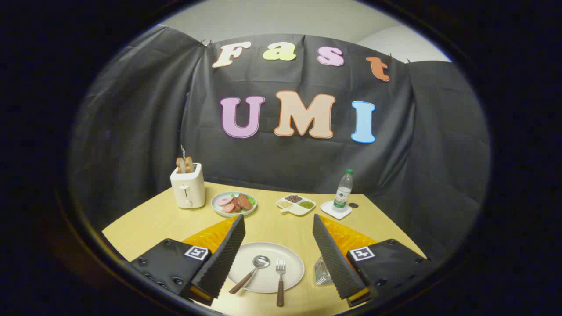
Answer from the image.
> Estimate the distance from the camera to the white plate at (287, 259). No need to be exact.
319 millimeters
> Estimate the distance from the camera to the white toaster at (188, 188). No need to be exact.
482 millimeters
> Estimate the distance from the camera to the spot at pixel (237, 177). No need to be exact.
911 millimeters
